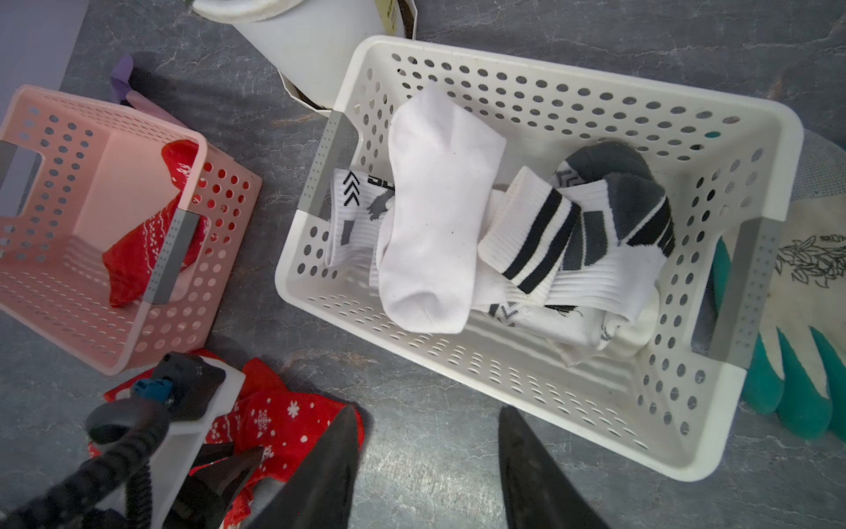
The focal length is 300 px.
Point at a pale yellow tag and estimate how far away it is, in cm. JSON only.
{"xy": [394, 18], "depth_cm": 27.3}
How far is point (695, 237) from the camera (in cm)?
21.2
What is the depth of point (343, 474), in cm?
8.4
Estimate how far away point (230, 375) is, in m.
0.209
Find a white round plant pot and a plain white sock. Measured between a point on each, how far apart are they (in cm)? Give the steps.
White round plant pot: at (311, 41), depth ≈ 22.8 cm
Plain white sock: at (434, 206), depth ≈ 22.1 cm
Gap across the image ≈ 15.3 cm
Depth gap = 22.8 − 22.1 = 0.7 cm
Total distance = √(gap across the image² + depth gap²) = √(15.3² + 0.7²) = 15.3 cm
